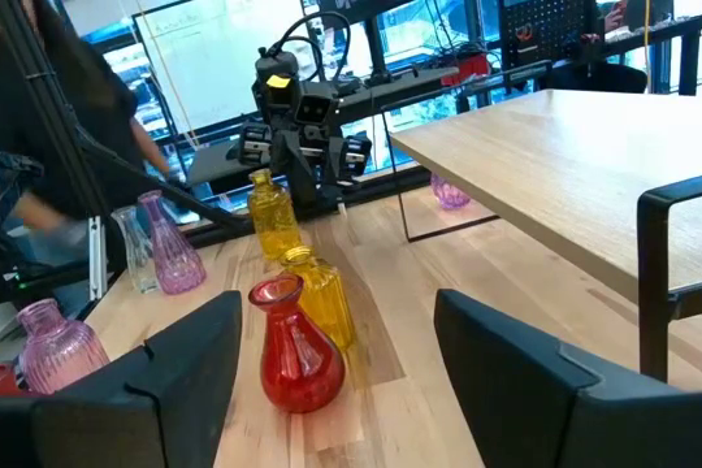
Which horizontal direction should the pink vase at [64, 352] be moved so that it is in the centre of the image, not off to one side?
Right

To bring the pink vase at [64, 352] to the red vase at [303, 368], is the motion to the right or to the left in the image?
Right

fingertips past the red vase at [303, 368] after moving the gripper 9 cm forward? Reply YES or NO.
NO

